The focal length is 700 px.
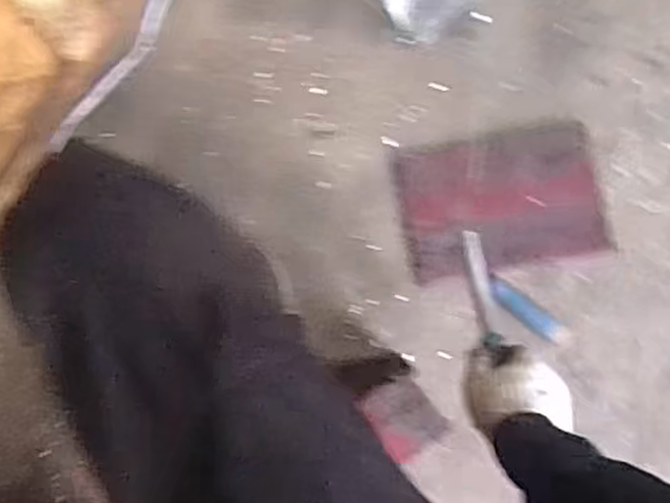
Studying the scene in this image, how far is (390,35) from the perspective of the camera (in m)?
0.851

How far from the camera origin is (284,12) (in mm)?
850

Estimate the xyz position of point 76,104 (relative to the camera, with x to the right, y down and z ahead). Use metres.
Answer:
(-0.311, -0.176, 0.808)

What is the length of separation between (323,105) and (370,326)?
26.8 centimetres

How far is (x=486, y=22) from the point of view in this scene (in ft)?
2.814

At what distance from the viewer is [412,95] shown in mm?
852

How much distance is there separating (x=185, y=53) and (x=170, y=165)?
0.136m

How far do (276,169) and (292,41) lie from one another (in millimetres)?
153

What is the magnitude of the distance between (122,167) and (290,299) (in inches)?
16.19

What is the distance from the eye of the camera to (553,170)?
85.1 cm

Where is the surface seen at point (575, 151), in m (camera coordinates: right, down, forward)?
(0.266, -0.113, 0.856)

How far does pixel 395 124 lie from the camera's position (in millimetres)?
854

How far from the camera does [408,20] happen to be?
850 millimetres

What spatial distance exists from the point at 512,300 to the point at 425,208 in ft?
0.472

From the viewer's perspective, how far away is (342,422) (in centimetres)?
48.7

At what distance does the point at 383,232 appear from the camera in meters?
0.853

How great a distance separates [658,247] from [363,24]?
42.0 centimetres

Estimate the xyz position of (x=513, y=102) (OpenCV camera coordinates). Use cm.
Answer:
(19.5, -16.9, 84.3)
